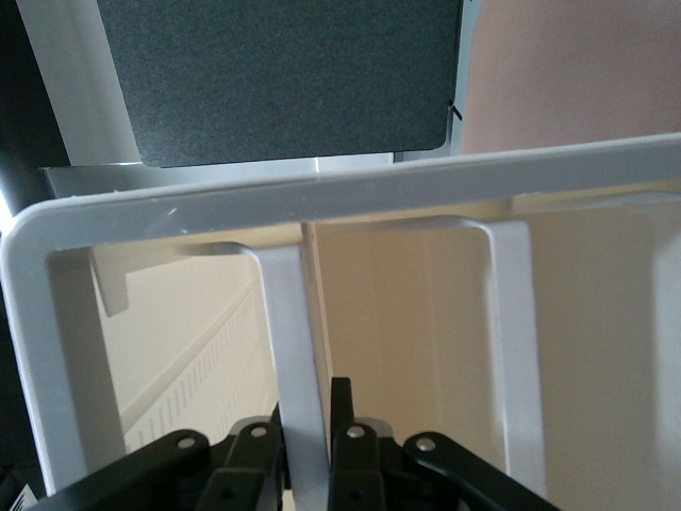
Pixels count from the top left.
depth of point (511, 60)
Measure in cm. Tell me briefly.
Point (511, 60) sits 41.5 centimetres from the camera.

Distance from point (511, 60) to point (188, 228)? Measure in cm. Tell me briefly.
Measured in 3D, the distance from point (188, 228) to point (511, 60) is 42.1 centimetres.

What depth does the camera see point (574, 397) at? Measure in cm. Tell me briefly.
From the viewpoint of this photo, point (574, 397) is 17.5 centimetres away.

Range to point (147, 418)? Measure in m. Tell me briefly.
Looking through the camera, point (147, 418) is about 0.155 metres away.

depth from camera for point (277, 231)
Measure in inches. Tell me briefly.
The camera sees point (277, 231) at a depth of 4.6 inches.

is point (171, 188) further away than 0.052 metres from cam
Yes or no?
Yes.

